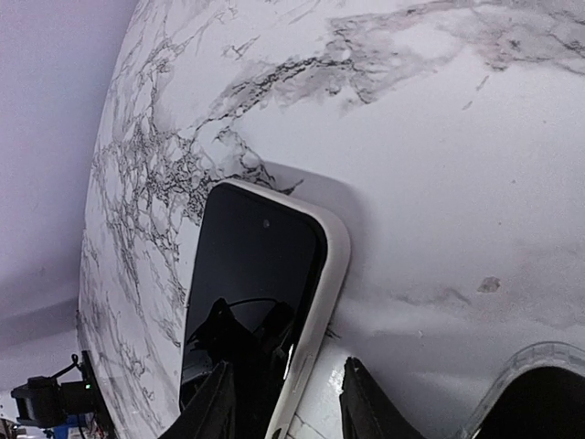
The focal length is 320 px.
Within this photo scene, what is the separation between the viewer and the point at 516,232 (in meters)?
0.07

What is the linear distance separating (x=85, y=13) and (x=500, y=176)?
2.182ft

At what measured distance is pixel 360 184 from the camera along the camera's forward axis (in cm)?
10.2

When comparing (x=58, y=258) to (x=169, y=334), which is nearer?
(x=169, y=334)

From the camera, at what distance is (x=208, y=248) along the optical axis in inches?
5.45

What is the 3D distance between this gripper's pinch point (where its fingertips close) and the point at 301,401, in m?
0.03

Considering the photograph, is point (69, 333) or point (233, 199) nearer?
point (233, 199)

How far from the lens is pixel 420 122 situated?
8.7cm

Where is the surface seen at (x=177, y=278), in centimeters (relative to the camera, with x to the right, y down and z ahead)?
(-6.9, 3.9, 19.2)

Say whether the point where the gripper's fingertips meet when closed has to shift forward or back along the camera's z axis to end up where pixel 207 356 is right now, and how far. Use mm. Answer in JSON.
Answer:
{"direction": "forward", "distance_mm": 42}

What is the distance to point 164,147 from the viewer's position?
8.89 inches

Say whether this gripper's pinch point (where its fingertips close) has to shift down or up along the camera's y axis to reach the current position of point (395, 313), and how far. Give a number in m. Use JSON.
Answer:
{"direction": "up", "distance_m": 0.023}

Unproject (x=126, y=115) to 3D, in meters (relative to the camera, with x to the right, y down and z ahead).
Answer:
(-0.190, -0.122, 0.332)

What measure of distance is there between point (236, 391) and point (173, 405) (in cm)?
11.9

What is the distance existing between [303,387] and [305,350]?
0.80 inches

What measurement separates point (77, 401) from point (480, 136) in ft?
2.05

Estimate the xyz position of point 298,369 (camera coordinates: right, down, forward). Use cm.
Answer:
(0.5, 5.3, 10.1)

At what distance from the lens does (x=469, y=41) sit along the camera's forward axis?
0.244ft

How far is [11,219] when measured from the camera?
447 millimetres

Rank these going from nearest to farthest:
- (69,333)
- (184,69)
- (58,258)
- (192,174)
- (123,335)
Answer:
1. (192,174)
2. (184,69)
3. (123,335)
4. (58,258)
5. (69,333)

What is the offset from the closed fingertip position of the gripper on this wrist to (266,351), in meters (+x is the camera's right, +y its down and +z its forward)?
(-0.008, -0.003, 0.014)

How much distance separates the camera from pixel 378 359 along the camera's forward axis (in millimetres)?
91

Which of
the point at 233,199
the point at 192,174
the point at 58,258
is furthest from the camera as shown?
the point at 58,258

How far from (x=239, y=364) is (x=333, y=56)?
0.426 ft

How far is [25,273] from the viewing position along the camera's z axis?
1.605 feet

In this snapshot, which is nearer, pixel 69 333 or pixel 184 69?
pixel 184 69

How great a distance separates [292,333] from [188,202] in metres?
0.12
